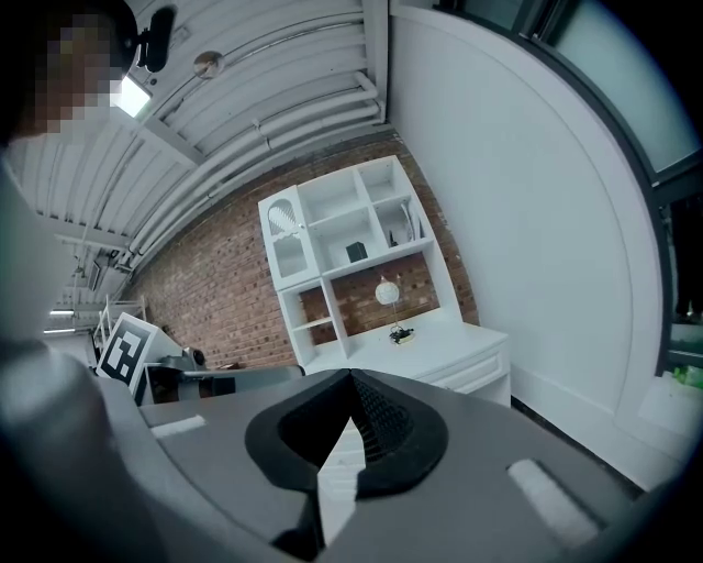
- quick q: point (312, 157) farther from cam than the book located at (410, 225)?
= yes
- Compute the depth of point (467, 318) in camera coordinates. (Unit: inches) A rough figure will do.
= 44
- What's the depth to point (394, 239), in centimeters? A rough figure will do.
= 117
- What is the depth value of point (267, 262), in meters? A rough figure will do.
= 1.33
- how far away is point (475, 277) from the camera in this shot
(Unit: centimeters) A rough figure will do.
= 105
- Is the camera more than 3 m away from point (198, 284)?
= no
